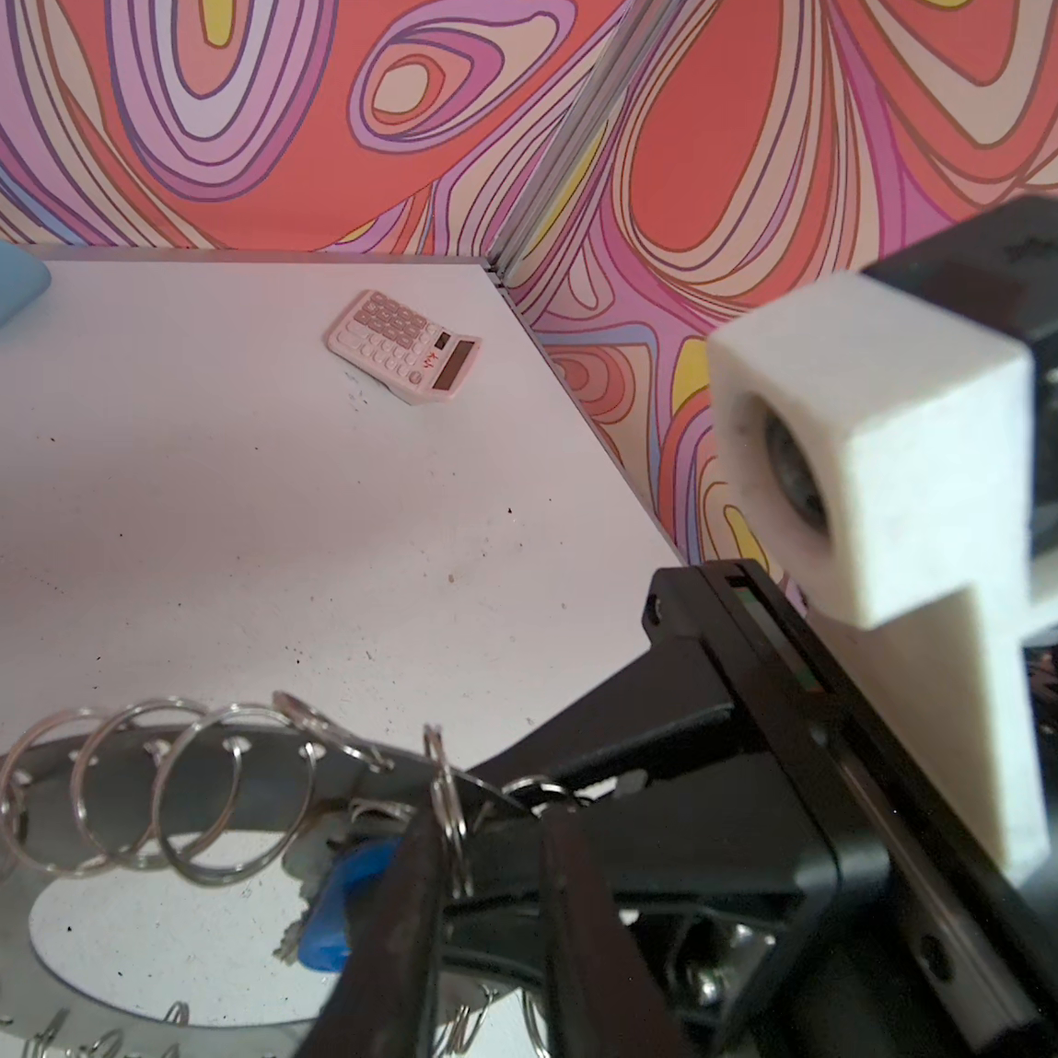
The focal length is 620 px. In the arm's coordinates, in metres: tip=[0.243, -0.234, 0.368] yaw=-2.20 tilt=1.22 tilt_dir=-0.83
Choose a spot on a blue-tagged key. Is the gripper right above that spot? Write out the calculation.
Blue-tagged key: pixel (340, 900)
Spot straight below the gripper: (152, 1002)
Gap right in the picture ≈ -0.012 m, after correcting for the viewing angle (in raw pixels, the point is right of the landing spot)
Gap up in the picture ≈ -0.002 m
Picture right, in the arm's axes = (cos(yaw), sin(yaw)) = (cos(-2.20), sin(-2.20)) = (-0.589, -0.808)
Picture up, in the arm's axes = (-sin(yaw), cos(yaw)) = (0.808, -0.589)
Move = gap right * picture right + gap up * picture up = -0.012 * (-0.589, -0.808) + (-0.002) * (0.808, -0.589) = (0.005, 0.011) m
Target = tip + move = (0.243, -0.234) + (0.005, 0.011) = (0.248, -0.223) m
Length of the move = sqrt(0.005^2 + 0.011^2) = 0.012 m
Lined up (within 0.02 m)? 0.012 < 0.02, so yes
